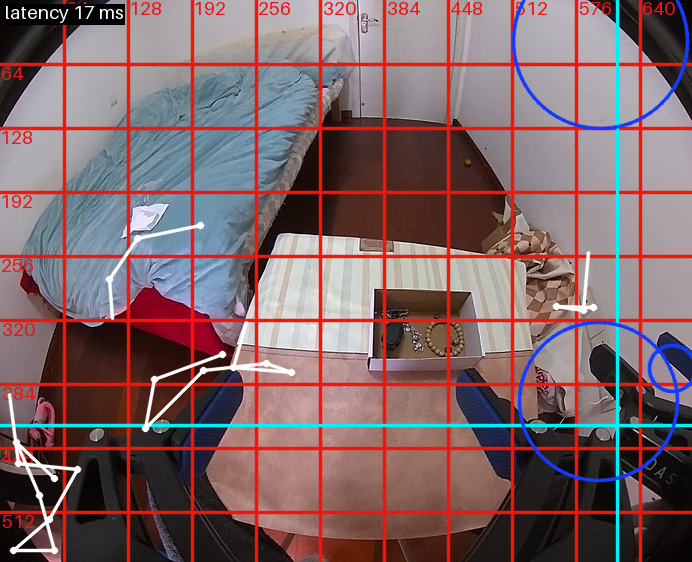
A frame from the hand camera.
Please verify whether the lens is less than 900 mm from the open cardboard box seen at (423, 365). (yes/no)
Yes.
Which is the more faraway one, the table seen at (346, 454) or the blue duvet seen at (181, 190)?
The blue duvet.
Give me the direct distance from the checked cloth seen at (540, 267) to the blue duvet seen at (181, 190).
1106 mm.
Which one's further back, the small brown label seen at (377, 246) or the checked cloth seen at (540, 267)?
The checked cloth.
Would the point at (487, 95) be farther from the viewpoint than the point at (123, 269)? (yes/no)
Yes.
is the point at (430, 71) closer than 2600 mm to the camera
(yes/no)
Yes.
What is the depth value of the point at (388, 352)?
445 mm.
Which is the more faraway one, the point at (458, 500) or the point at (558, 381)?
The point at (558, 381).
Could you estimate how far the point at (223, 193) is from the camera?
496 mm.
